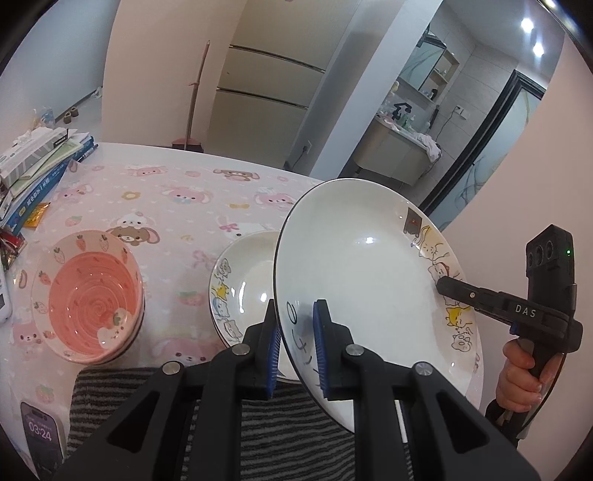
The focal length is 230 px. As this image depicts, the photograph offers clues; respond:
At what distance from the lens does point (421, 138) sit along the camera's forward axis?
165.8 centimetres

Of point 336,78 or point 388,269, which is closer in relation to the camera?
point 388,269

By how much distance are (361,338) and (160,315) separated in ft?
0.716

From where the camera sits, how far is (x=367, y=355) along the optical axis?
0.073m

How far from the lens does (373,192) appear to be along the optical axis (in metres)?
0.187

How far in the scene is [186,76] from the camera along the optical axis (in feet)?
3.639

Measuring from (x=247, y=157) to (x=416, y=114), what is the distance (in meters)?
1.704

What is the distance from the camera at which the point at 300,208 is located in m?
0.140

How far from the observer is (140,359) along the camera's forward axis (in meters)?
0.176

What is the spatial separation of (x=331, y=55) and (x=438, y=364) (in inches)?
52.41

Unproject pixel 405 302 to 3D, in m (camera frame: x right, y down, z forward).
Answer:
(0.092, 0.052, 0.172)

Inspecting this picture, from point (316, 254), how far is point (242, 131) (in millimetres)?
1237

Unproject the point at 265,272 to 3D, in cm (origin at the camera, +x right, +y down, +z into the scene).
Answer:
(-4.2, 4.4, 30.7)

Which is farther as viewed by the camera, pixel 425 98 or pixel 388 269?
pixel 425 98

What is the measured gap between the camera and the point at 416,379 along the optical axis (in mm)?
58

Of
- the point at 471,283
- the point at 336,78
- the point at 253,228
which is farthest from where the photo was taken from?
the point at 336,78

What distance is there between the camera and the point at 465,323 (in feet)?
0.533

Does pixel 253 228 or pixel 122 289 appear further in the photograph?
pixel 253 228

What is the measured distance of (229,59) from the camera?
82.2cm

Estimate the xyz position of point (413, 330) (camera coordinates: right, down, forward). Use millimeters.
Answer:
(97, 74, 160)

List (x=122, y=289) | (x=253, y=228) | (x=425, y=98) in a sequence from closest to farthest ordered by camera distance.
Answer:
(x=122, y=289) → (x=253, y=228) → (x=425, y=98)

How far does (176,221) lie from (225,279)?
14.1 cm

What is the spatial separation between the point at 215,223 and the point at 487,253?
768 millimetres
